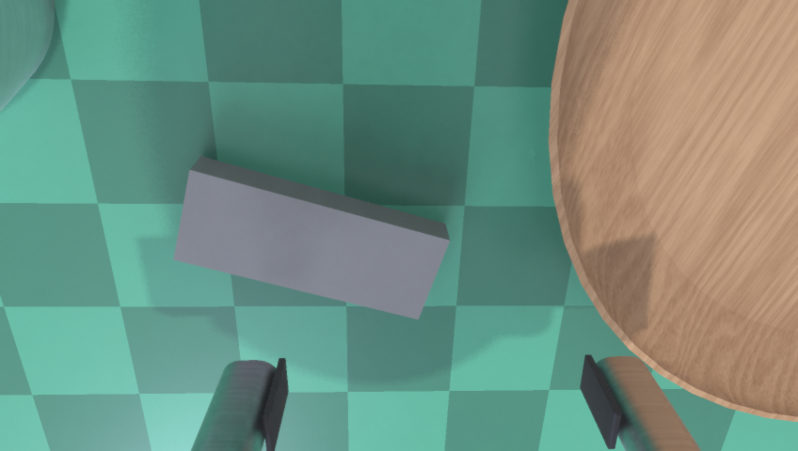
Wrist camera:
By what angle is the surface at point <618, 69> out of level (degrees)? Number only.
17
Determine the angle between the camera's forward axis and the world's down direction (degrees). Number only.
26
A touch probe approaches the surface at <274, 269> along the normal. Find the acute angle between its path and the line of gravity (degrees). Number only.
0
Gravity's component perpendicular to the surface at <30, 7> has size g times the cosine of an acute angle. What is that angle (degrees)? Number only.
77
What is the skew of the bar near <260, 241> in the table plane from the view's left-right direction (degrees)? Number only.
18
